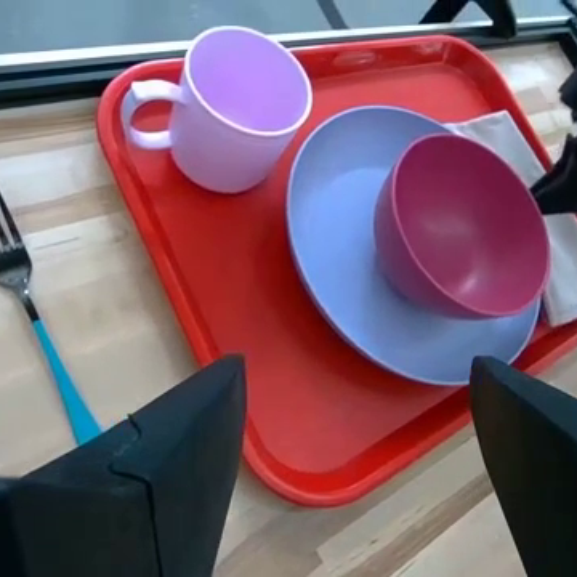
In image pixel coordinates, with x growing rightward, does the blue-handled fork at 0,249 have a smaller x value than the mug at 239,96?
yes
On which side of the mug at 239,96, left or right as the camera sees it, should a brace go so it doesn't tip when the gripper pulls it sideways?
right
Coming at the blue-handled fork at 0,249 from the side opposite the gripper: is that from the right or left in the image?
left
